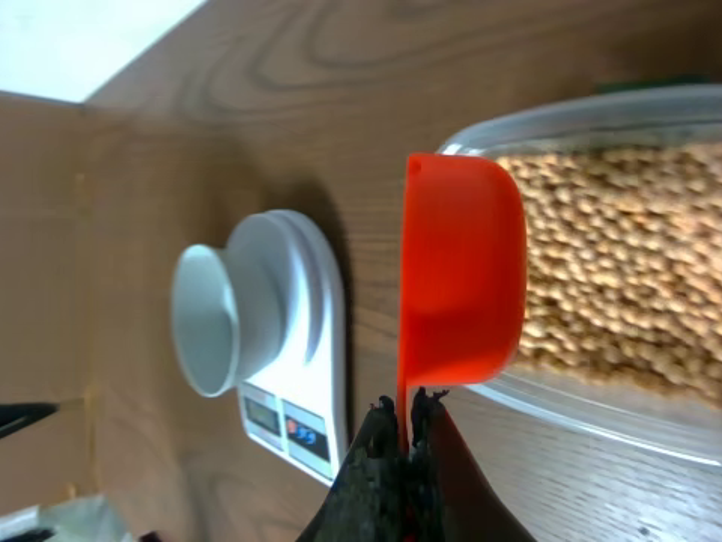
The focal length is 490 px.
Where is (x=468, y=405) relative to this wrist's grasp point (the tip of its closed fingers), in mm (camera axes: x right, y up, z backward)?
(62, -50, -209)

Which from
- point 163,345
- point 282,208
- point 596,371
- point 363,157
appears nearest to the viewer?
point 596,371

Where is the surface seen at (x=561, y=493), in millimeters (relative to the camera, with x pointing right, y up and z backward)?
(109, -121, -258)

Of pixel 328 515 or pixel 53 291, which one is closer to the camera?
pixel 328 515

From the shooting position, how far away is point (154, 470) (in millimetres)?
776

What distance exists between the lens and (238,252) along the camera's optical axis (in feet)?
1.337

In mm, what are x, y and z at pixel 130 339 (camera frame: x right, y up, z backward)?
(-378, -113, -827)

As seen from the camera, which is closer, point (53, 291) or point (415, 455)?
point (415, 455)

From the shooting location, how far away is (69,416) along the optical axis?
105.6 cm

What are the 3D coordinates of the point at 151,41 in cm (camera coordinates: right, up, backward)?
(-28.8, 31.6, -68.5)

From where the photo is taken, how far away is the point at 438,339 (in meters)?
0.095

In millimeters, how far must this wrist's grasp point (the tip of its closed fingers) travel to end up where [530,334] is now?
130

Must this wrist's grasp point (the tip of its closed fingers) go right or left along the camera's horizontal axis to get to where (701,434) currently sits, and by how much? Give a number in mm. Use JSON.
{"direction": "right", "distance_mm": 104}

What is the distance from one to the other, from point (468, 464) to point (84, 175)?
3.649ft

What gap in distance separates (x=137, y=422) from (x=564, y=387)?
80.1 centimetres

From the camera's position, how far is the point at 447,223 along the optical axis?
0.097 m

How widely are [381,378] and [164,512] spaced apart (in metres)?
0.568

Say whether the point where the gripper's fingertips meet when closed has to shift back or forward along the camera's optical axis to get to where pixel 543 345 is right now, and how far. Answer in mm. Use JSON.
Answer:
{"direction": "forward", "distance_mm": 106}

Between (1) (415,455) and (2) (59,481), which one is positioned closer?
(1) (415,455)

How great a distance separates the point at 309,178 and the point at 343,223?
0.061 meters

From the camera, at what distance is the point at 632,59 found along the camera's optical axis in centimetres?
21.9

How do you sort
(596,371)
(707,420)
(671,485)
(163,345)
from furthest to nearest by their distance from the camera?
(163,345) > (671,485) > (596,371) > (707,420)

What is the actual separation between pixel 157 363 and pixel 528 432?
61.2 centimetres

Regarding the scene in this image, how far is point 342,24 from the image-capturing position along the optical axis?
377 millimetres

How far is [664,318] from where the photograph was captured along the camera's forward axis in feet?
0.589

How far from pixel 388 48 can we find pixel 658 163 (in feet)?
0.732

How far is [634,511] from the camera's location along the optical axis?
0.230m
